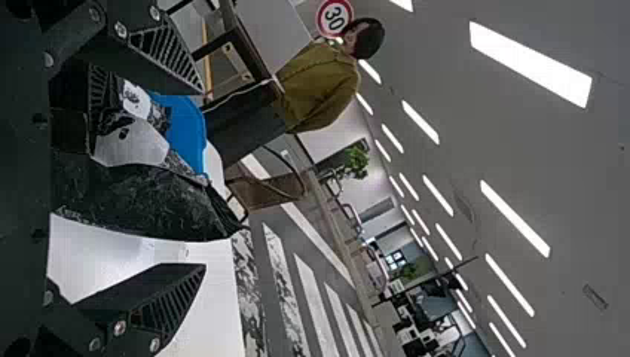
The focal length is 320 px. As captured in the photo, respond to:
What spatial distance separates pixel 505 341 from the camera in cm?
723.8

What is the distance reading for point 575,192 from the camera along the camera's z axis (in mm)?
2929

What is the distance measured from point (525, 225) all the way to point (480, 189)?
0.995 m

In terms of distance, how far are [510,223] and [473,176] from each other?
86.8cm

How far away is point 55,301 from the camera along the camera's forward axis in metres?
0.102

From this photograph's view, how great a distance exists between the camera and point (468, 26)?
3.324 metres

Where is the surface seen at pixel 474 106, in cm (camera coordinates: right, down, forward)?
(190.2, -87.0, 395.4)

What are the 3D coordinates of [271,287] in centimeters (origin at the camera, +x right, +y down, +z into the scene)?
(-43.0, 97.3, 282.9)

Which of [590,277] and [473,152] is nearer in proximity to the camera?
[590,277]

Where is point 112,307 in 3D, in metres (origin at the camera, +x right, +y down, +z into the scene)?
(-0.085, 0.053, 0.131)

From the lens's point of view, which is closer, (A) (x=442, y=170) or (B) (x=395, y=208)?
(A) (x=442, y=170)

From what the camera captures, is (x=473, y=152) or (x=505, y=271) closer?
(x=473, y=152)

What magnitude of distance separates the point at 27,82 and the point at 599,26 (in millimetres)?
2848

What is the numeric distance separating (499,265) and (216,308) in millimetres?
6530

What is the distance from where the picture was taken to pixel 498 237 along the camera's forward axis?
526.9 cm

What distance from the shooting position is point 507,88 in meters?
3.172

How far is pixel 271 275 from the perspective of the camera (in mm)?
2966

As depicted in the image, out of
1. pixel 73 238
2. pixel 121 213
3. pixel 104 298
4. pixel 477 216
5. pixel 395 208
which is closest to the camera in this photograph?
pixel 104 298

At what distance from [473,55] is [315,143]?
4879mm

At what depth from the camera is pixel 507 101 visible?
326.3cm

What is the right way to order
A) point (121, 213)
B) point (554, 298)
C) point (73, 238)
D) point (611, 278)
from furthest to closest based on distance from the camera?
point (554, 298) → point (611, 278) → point (73, 238) → point (121, 213)

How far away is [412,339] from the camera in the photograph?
24.941 feet

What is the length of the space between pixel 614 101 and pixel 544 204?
1.678 meters
